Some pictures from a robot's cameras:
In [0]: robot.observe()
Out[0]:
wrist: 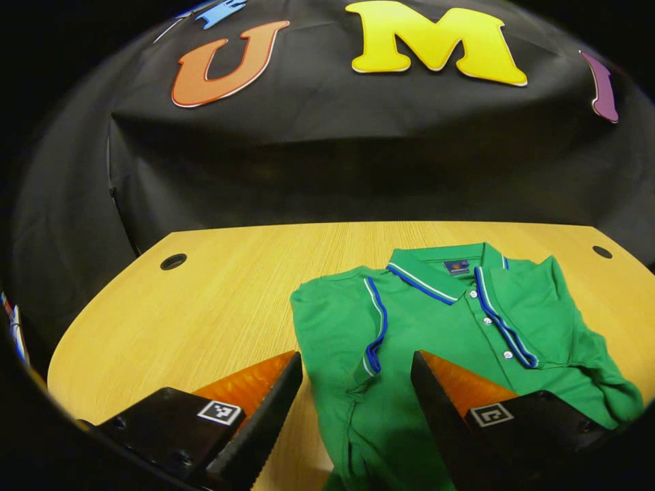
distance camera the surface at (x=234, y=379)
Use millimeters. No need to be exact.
88 mm.
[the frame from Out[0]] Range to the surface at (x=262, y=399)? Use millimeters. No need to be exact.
75 mm.
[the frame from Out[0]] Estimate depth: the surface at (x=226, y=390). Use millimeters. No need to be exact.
77 mm.
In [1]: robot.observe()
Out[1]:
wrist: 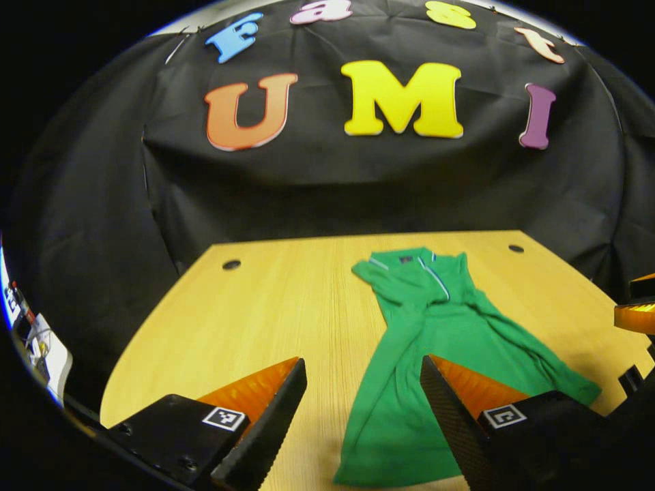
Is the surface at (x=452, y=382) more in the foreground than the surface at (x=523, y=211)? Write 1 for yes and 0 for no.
1
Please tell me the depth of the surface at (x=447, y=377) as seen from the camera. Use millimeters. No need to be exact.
81 mm.
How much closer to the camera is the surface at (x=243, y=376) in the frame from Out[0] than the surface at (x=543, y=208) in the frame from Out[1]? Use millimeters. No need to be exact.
340 mm.
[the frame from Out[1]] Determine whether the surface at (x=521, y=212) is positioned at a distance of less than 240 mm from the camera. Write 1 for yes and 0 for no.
0
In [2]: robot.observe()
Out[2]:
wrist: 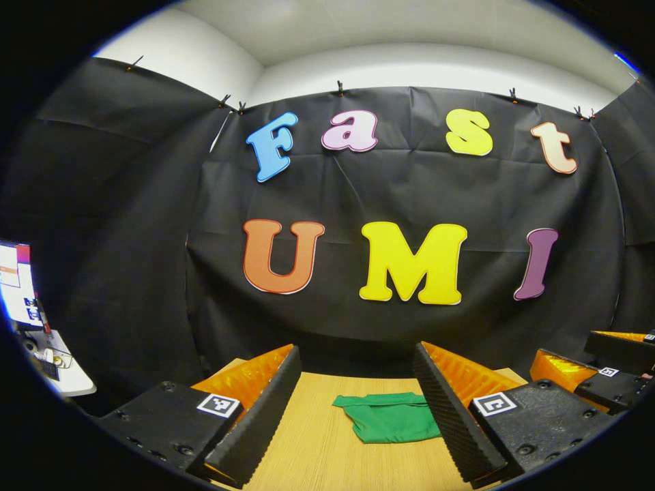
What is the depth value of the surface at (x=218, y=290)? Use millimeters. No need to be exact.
774 mm.
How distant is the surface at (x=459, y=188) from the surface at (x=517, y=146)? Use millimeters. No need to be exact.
320 mm.
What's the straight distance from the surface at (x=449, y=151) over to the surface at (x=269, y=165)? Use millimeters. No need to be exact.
660 mm.
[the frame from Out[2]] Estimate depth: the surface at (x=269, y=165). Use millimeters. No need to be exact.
771 mm.
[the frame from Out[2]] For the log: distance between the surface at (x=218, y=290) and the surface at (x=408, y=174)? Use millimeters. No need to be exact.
844 mm.
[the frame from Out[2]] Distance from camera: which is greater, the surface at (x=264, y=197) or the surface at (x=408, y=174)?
The surface at (x=264, y=197).
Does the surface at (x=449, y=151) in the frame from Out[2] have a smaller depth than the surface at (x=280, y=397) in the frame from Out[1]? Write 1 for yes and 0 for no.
0
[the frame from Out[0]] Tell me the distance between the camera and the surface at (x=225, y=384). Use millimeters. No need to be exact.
82 mm.
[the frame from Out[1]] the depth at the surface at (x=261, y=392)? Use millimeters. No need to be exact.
76 mm.
